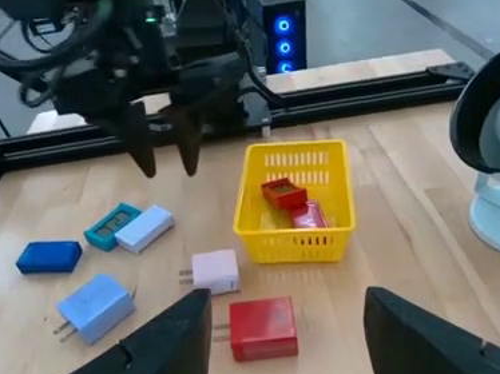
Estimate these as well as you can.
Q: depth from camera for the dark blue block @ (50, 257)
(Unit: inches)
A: 18.5
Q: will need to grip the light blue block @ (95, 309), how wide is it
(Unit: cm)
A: 5.4
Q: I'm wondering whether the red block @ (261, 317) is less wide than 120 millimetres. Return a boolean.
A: true
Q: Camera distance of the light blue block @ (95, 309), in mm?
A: 395
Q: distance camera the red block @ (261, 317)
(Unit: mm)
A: 367
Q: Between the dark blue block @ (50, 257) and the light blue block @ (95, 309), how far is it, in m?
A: 0.116
